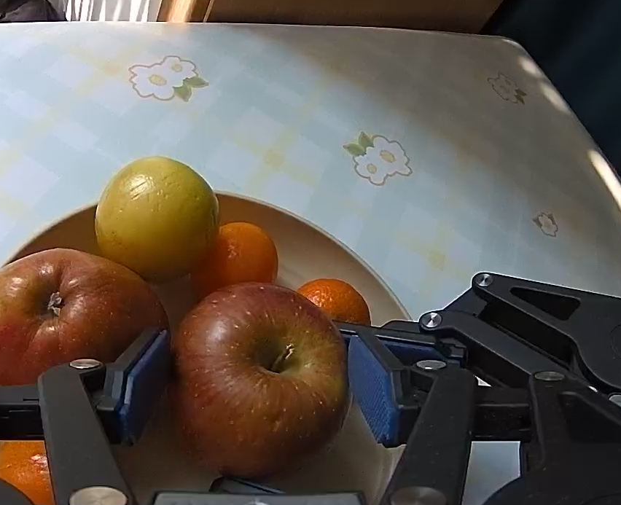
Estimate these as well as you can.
Operator: Next: pixel (594, 202) or pixel (582, 66), which is closer to the camera?
Robot: Pixel (594, 202) is nearer the lens.
Operator: Say which is nearer to the lens: pixel (49, 167) or pixel (206, 35).
Robot: The closer one is pixel (49, 167).
Operator: Please report the distance between the lens and pixel (611, 103).
Robot: Roughly 51.6 centimetres.
Operator: Is it pixel (381, 231) or pixel (483, 28) that's closer to the camera?
Robot: pixel (381, 231)
Operator: How much distance lies between pixel (381, 231) and pixel (206, 35), point to point?
Robot: Best guess: 17.0 centimetres.
